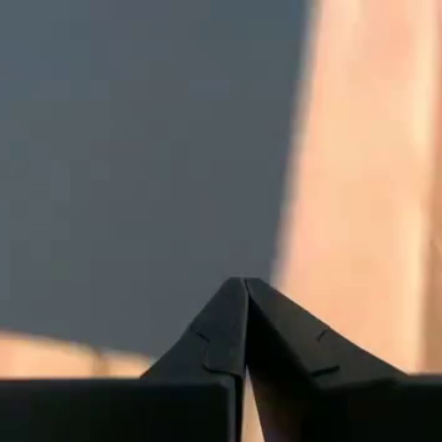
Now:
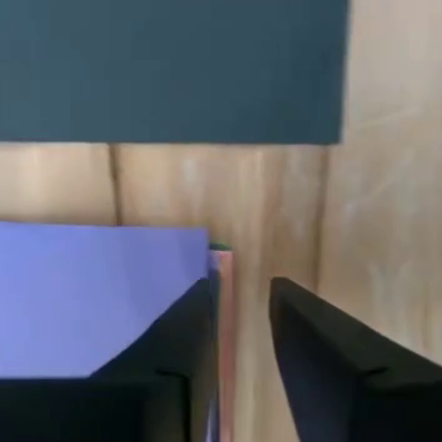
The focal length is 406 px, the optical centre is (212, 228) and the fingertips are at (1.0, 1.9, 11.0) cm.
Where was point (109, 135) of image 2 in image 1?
[94, 340]
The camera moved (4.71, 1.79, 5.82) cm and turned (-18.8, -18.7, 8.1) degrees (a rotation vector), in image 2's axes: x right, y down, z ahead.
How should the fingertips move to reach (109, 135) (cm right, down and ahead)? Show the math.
Match in image 1: (94, 340)
Lens distortion: small
Without the rotation = (94, 340) rotated by (18.8, 18.7, -8.1) degrees = (239, 207)
Parallax in x = 239 − 109 = 130 px
Pixels from centre = 239 − 212 = 27 px
Depth = (focal length × move right − pixels from centre × move ahead) ÷ parallax = (406 × 4.71 − 27 × 5.82) ÷ 130 = (1912.26 − 157.14) ÷ 130 = 1755.12 ÷ 130 = 13.5 cm
Right of the camera = (x − centre x) × depth ÷ focal length = (109 − 212) × 13.5 ÷ 406 = -3.4 cm
Down from the camera = (y − centre y) × depth ÷ focal length = (135 − 228) × 13.5 ÷ 406 = -3.1 cm
Offset = (right, down, depth) − fingertips = (-3.4, -3.1, 13.5) − (1.0, 1.9, 11.0) = (-4.4, -5.0, 2.5) cm
Would the fingertips close on that exact spot? no
